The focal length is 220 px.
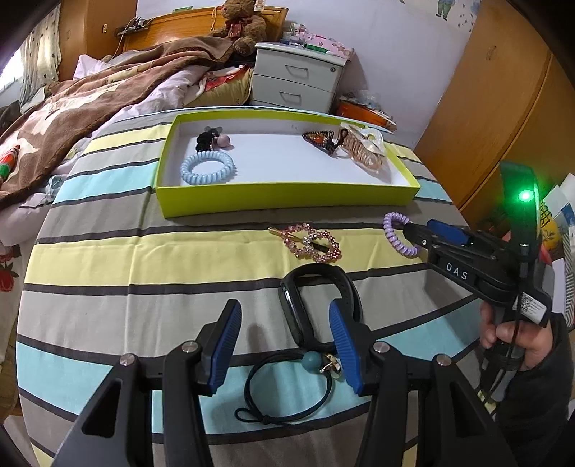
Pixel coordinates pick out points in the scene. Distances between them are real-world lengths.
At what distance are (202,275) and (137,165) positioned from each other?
6.49 inches

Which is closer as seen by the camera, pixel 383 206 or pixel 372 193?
pixel 372 193

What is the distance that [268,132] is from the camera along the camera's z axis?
27.2 centimetres

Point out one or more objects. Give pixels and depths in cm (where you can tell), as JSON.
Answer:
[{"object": "pink rhinestone clip", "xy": [309, 244], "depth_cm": 17.6}, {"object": "striped table", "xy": [108, 258], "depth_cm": 13.7}, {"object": "white nightstand", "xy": [298, 79], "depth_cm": 76.5}, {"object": "brown blanket", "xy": [72, 107]}, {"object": "teal bead", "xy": [311, 361], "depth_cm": 11.9}, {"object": "blue coil tie", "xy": [208, 167]}]

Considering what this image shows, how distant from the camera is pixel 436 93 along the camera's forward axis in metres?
0.872

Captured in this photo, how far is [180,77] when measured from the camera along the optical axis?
1.692 ft

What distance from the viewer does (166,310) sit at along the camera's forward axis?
0.424ft

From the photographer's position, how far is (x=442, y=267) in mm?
140

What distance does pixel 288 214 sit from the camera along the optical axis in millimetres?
196

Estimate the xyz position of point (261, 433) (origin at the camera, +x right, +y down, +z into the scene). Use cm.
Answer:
(-1.4, 11.2, 9.8)

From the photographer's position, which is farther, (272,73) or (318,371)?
(272,73)

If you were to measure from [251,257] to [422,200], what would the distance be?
0.829ft

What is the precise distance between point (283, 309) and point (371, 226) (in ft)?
0.414

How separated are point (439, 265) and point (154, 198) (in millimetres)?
253

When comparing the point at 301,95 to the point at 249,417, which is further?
the point at 301,95

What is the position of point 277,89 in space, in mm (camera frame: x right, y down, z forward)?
(-31, -722, 827)

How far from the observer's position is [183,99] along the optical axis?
56.1cm

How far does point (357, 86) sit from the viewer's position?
3.386 feet
